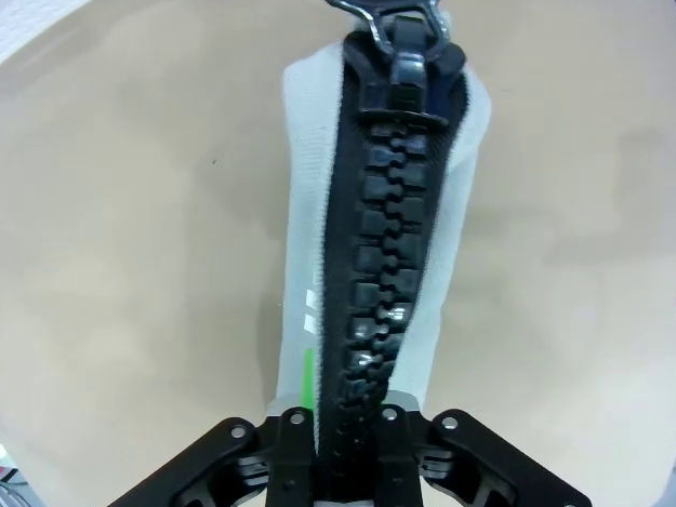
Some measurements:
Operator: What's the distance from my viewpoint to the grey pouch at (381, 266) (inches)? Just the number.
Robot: 3.3
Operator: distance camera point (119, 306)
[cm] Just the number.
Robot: 19.3
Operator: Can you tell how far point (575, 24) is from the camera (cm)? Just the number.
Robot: 15.1
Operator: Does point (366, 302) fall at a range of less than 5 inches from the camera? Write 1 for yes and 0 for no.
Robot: 1
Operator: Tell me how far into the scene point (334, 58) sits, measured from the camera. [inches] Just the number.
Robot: 3.5
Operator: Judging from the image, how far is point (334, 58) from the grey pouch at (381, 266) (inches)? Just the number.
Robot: 2.0
